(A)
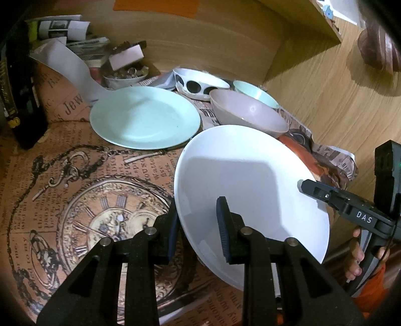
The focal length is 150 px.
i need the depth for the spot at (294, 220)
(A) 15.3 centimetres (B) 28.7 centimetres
(A)
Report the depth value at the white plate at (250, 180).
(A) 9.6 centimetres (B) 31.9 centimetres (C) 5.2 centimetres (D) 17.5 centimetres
(D)
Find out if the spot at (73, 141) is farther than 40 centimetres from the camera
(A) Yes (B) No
(B)
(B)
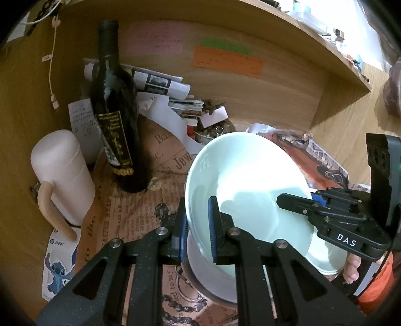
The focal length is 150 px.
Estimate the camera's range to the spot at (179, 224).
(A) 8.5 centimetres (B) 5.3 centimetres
(A)
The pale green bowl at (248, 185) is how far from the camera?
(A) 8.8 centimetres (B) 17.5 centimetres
(B)
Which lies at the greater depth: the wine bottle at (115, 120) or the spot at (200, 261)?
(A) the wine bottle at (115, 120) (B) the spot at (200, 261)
(A)
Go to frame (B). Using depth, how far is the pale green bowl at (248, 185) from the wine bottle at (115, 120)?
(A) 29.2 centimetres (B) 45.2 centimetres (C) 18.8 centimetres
(C)
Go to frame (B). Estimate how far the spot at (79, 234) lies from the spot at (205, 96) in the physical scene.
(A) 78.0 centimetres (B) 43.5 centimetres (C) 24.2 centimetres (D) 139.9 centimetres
(B)
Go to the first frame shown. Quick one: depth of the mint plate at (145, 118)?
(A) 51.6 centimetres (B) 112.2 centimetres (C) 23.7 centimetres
(C)
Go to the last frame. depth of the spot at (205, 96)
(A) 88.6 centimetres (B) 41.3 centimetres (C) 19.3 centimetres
(B)
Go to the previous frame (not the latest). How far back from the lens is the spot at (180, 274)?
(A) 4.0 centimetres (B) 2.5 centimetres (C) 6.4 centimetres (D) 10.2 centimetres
(D)
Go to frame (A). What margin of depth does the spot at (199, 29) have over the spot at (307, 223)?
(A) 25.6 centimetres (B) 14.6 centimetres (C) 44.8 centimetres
(B)
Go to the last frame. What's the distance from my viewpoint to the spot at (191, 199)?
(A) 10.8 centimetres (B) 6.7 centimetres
(A)
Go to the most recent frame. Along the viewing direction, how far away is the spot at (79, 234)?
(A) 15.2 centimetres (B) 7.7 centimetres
(A)
